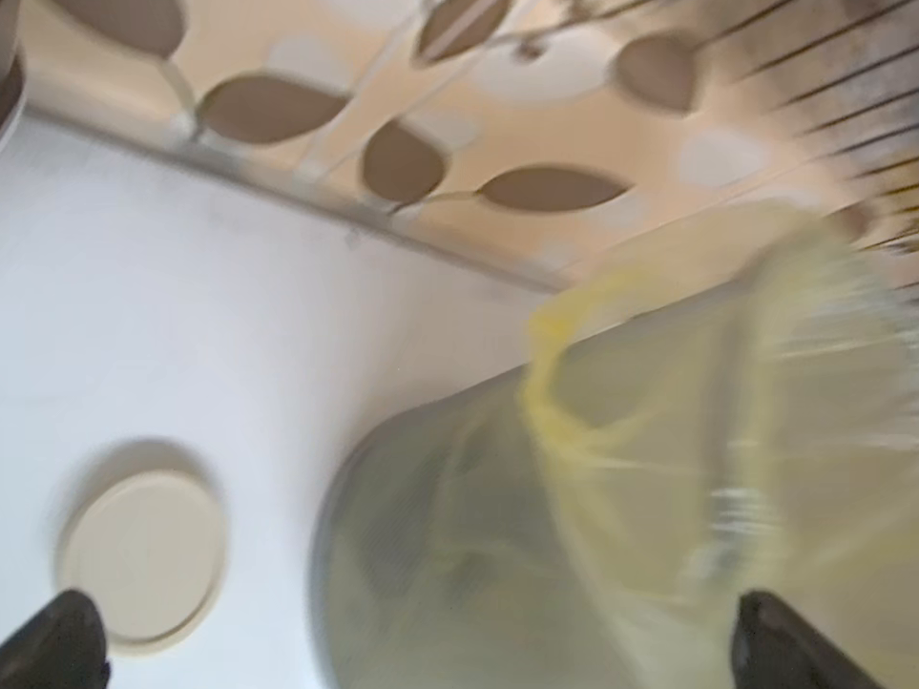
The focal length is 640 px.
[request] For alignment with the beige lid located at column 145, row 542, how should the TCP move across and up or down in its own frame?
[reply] Left 14.2 cm, down 18.2 cm
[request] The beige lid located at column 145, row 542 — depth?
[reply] 33.1 cm
